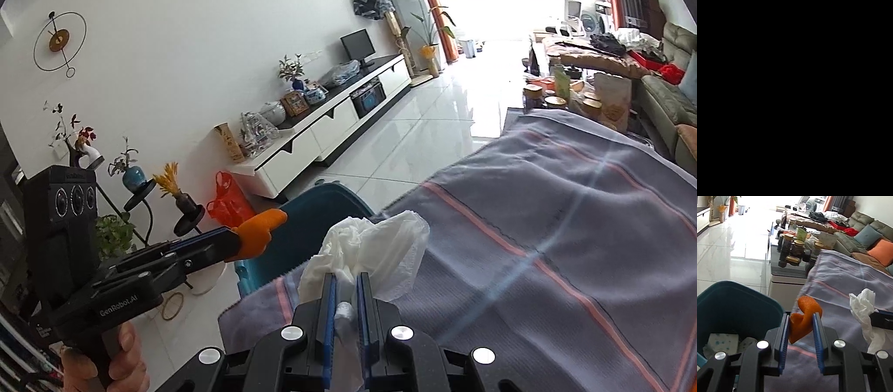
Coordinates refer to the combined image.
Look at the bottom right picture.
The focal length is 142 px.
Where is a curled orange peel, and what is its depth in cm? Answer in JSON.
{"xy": [804, 318], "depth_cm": 12.9}
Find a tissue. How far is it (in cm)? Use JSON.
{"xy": [862, 305], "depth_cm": 16.8}
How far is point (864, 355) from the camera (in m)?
0.073
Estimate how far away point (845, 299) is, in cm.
27.7
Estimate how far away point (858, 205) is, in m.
3.009
